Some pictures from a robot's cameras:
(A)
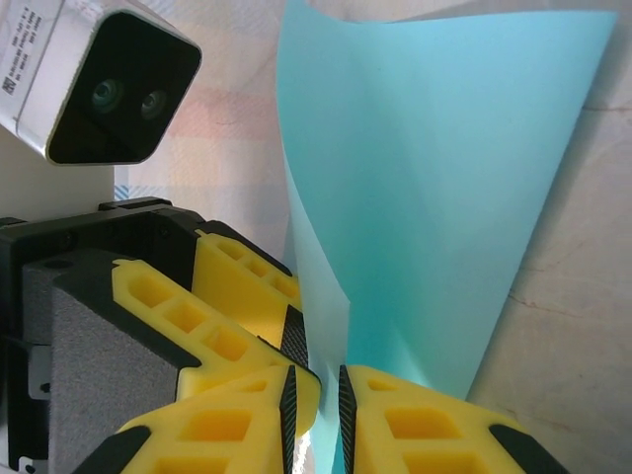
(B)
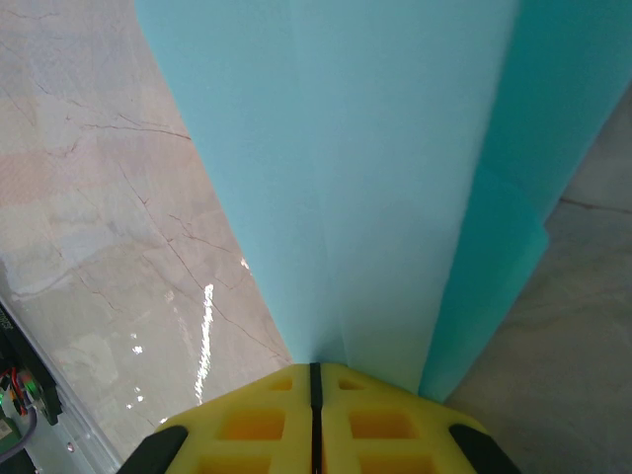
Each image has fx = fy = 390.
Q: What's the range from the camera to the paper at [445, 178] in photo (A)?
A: 3.5 inches, roughly.
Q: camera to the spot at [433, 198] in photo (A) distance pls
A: Roughly 3.7 inches from the viewpoint.
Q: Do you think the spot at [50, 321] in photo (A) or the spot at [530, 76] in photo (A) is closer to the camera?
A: The nearer one is the spot at [530, 76] in photo (A).
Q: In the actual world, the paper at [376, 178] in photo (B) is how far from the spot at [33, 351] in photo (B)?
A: Looks like 15.7 inches.
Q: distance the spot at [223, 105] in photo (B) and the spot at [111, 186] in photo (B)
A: About 2.8 inches apart.
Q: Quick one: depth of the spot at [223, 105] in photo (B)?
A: It's roughly 3.3 inches from the lens.
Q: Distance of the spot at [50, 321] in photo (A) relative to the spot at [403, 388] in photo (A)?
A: About 3.3 inches, straight-line.
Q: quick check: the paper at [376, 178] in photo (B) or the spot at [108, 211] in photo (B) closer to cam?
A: The paper at [376, 178] in photo (B), I think.
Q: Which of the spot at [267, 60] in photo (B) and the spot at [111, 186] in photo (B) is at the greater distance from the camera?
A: It would be the spot at [111, 186] in photo (B).
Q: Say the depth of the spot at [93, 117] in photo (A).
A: 3.8 inches from the camera.
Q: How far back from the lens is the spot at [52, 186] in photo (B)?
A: It's roughly 6.8 inches from the lens.
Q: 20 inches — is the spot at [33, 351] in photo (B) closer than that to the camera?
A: Yes
